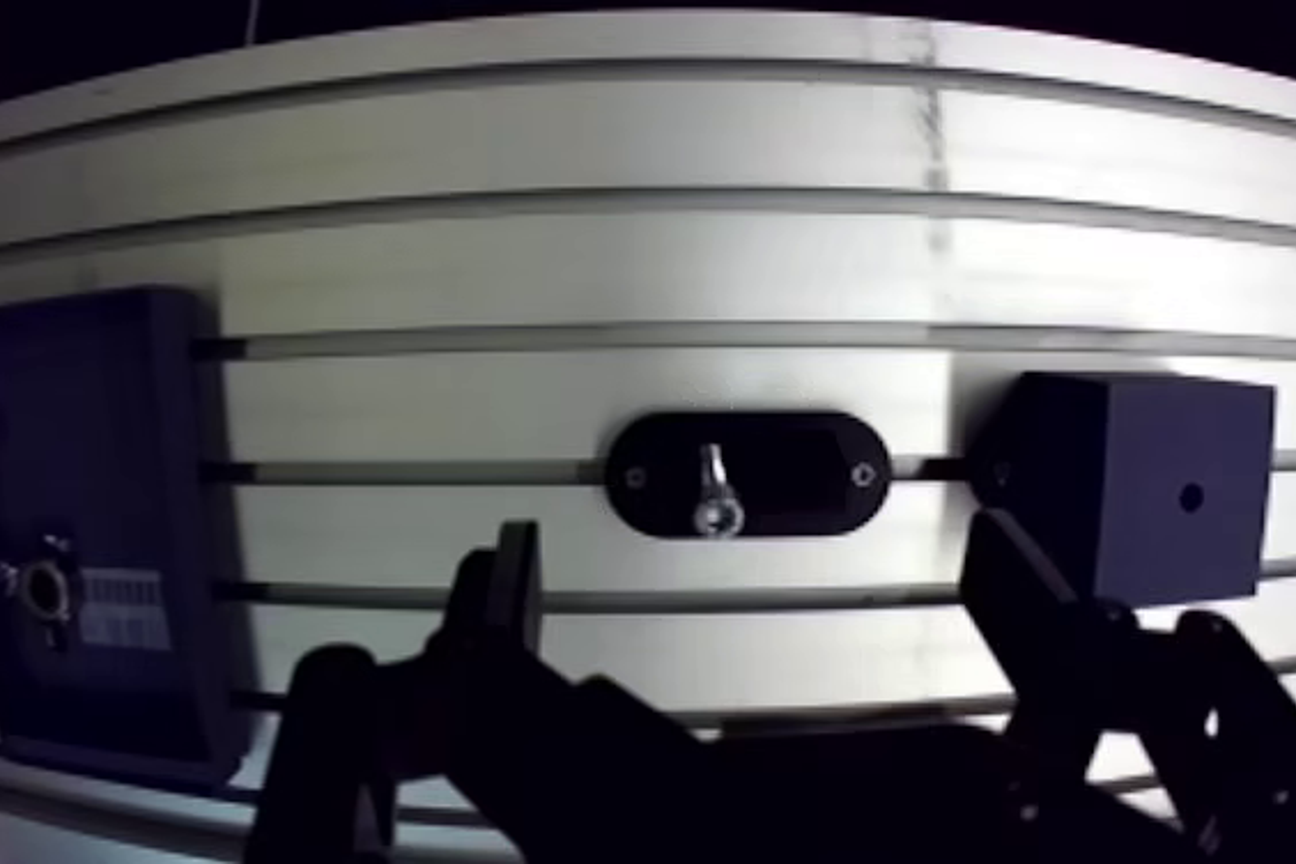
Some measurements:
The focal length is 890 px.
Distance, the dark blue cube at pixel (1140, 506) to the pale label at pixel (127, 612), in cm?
39.5cm
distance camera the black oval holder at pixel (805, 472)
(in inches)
12.0in
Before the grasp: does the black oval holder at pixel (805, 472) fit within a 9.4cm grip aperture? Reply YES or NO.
YES
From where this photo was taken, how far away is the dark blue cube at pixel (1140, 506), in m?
0.245m
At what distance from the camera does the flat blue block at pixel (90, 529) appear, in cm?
33.6cm
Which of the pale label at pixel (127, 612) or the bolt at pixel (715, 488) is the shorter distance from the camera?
the bolt
